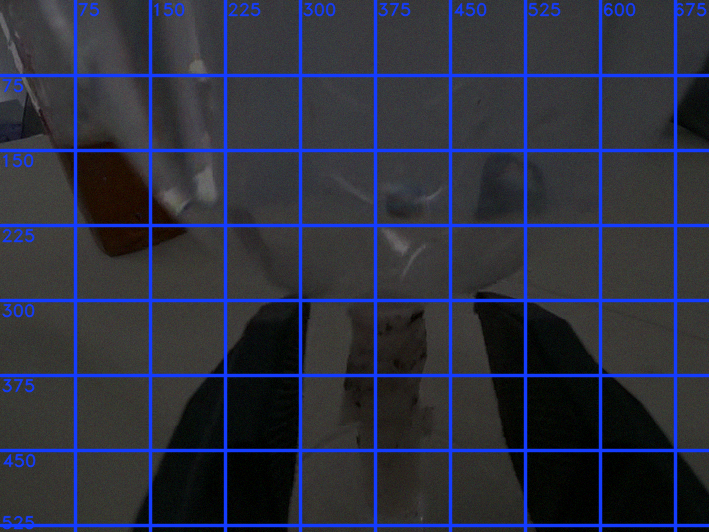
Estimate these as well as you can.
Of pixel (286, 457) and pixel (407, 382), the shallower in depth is pixel (286, 457).
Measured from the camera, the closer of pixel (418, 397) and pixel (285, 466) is pixel (285, 466).
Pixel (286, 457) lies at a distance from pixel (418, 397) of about 1.6 inches.
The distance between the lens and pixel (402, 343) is 3.4 inches.
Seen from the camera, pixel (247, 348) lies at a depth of 2.8 inches.
